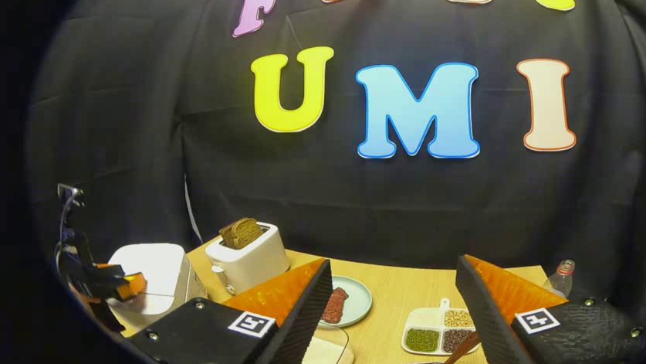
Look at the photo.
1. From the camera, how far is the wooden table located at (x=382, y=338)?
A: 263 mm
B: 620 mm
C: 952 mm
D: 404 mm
D
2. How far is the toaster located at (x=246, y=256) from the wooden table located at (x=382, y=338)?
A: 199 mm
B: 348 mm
B
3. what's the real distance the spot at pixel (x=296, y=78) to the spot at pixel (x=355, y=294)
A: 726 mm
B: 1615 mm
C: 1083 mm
A
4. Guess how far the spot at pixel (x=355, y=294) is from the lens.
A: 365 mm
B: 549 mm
B
